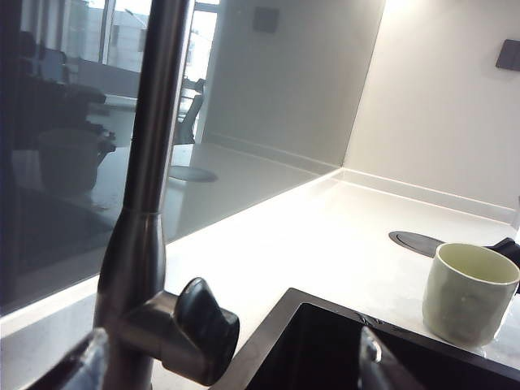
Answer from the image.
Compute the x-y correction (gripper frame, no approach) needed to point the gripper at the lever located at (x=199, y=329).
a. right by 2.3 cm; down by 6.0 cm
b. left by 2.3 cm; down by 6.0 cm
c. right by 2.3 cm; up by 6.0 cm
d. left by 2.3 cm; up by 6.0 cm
b

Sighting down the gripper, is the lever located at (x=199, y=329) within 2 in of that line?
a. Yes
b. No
b

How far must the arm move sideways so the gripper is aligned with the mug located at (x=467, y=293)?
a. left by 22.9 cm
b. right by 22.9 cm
b

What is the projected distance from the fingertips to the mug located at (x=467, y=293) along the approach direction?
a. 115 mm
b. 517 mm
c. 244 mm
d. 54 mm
c

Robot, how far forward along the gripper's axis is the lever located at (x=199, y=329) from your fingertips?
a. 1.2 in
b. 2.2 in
b

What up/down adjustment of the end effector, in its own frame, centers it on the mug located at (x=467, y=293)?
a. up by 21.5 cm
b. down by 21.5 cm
b

